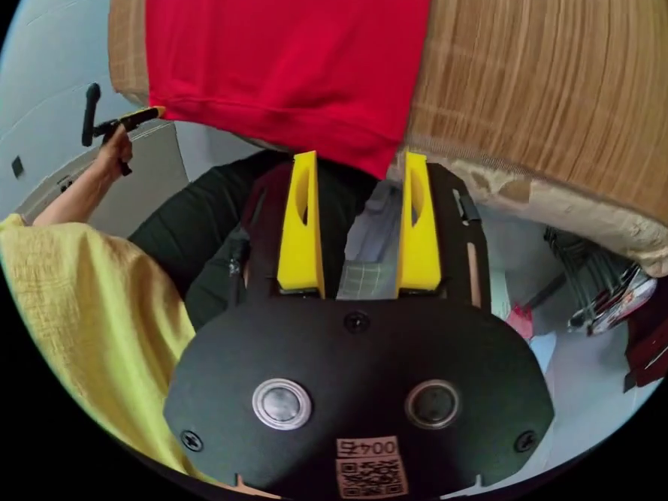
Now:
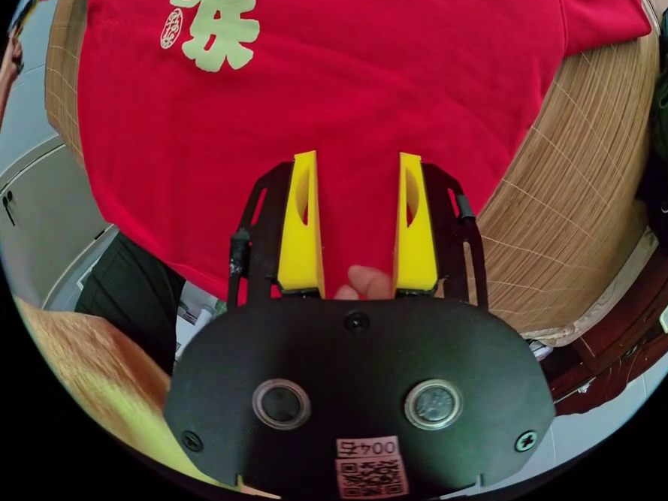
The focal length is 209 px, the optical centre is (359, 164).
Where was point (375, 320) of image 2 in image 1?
on the gripper
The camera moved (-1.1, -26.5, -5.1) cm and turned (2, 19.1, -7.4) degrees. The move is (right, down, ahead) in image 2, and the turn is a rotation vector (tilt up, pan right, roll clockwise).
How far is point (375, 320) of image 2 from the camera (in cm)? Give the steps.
In image 1: it moves with the camera, so can't triangulate
Estimated depth ≈ 4.5 cm
